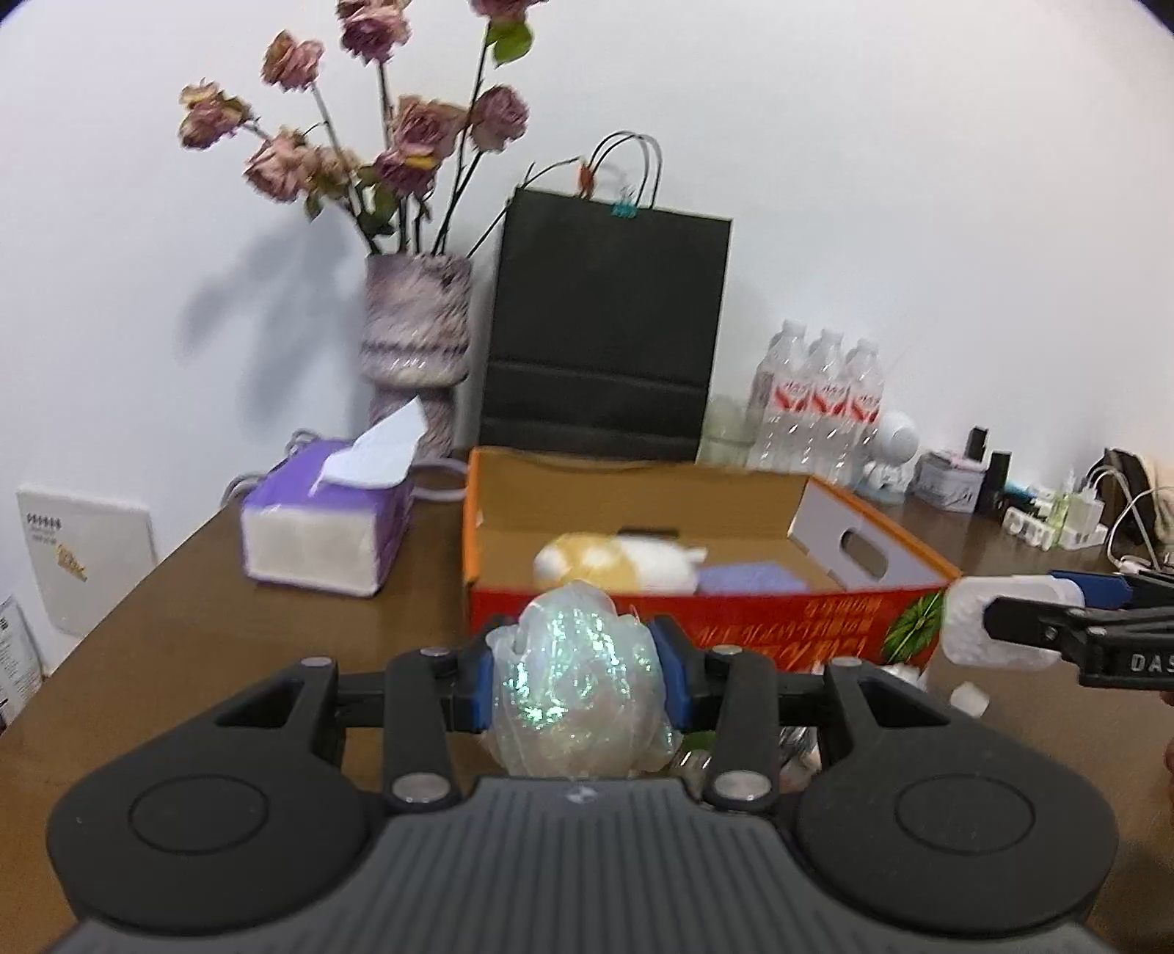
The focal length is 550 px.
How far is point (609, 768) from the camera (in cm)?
11.1
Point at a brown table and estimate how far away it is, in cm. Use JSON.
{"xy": [184, 624], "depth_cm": 27.5}
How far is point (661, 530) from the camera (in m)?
0.507
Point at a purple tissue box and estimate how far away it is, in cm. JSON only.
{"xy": [326, 524], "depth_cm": 32.4}
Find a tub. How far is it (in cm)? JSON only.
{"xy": [966, 621], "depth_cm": 19.9}
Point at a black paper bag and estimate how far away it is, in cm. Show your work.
Location: (602, 351)
Endpoints: (489, 314), (715, 347)
Size in pixels = √((715 − 489)² + (347 − 314)²) = 228 px
True size ≈ 25.5 cm
Depth = focal length × true size / size in pixels = 550 × 25.5 / 228 = 61.5 cm
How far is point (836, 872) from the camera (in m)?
0.042
